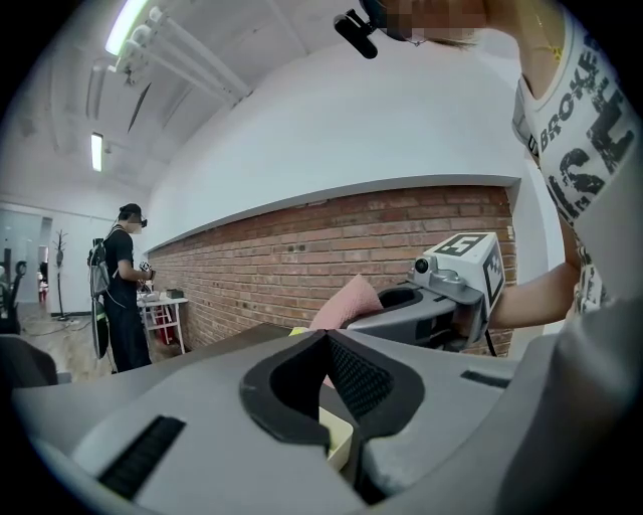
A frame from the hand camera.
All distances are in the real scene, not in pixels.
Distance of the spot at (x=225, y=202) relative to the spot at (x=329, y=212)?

0.75 m.

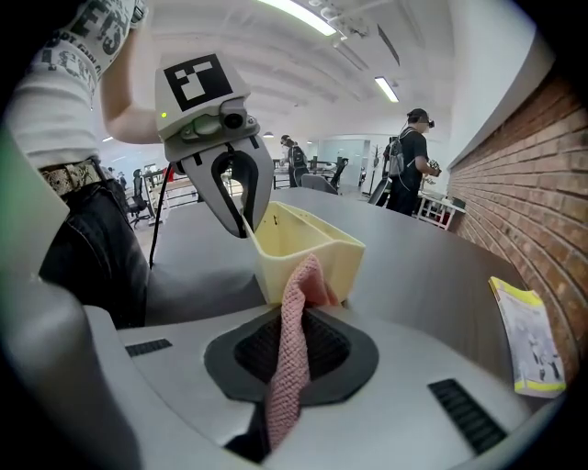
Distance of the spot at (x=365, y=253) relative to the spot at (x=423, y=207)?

1.83 m.

